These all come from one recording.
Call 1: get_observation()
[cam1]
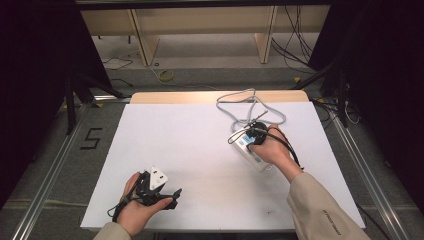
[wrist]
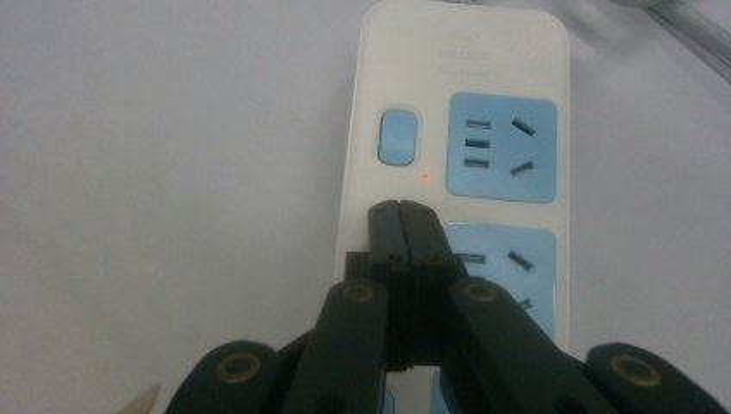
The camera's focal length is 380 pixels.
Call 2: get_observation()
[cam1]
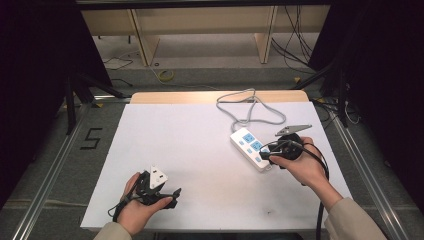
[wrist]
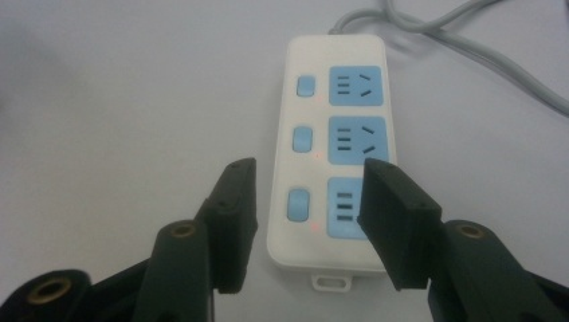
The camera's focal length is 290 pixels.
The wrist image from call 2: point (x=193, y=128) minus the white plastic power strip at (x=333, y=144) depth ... 52 millimeters
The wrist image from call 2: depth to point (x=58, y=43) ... 290 millimeters
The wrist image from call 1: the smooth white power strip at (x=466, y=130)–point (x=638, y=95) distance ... 88 millimeters
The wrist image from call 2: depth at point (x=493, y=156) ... 193 millimeters
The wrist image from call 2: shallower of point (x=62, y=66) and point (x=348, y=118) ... point (x=348, y=118)
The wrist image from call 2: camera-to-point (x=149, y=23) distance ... 290 millimeters
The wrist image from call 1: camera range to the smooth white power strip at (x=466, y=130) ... 118 millimeters
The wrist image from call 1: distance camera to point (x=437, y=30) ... 125 millimeters
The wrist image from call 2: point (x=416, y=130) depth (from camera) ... 207 millimeters
